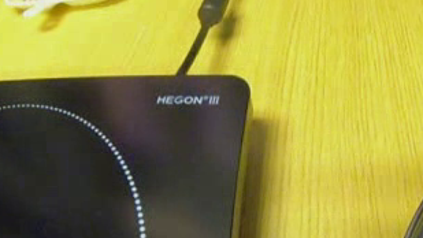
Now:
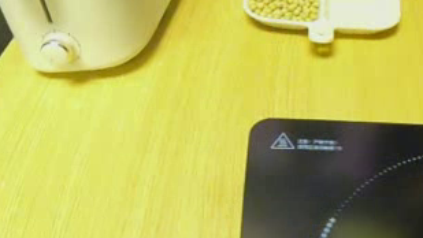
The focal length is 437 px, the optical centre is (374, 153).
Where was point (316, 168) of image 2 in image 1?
out of view
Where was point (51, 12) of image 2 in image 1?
out of view
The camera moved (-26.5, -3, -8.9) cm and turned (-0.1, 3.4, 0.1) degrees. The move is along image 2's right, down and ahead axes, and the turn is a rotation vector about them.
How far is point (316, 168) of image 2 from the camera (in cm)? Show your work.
Match in image 1: out of view, so can't triangulate
Depth ≈ 24.1 cm
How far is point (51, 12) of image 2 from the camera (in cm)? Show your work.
Match in image 1: out of view, so can't triangulate
Depth ≈ 22.7 cm
